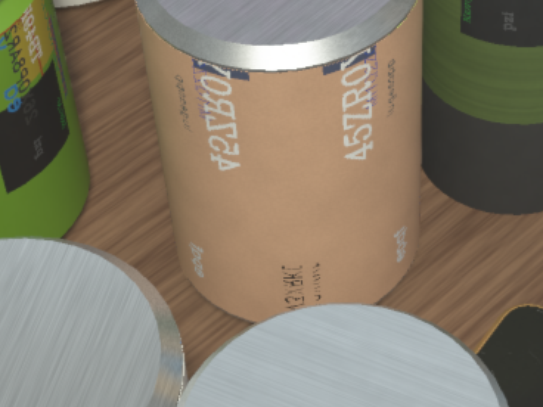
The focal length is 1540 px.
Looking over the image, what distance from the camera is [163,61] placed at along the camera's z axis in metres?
0.39

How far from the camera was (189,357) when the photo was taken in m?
0.45

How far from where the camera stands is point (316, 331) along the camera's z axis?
29.4 cm

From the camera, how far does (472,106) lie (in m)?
0.44

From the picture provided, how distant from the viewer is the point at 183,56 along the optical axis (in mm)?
377

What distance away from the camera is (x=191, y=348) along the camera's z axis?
448 millimetres
